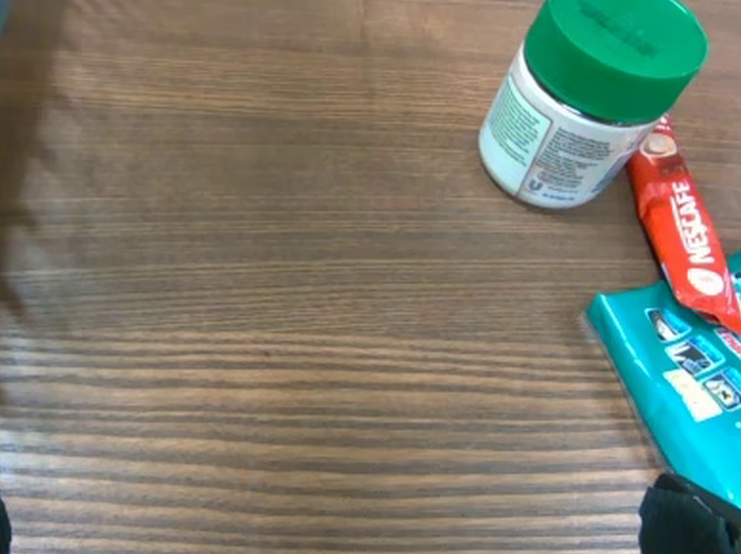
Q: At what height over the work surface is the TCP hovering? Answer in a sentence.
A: The drop is 12.3 cm.
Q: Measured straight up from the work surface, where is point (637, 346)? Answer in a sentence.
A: It's 1.6 cm up.
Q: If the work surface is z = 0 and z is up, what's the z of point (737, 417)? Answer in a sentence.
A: Its height is 1.9 cm.
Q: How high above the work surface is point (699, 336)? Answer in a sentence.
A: Its height is 1.6 cm.
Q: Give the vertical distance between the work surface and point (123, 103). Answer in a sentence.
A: It's 0.0 cm up.
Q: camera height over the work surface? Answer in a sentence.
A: It's 22.2 cm up.
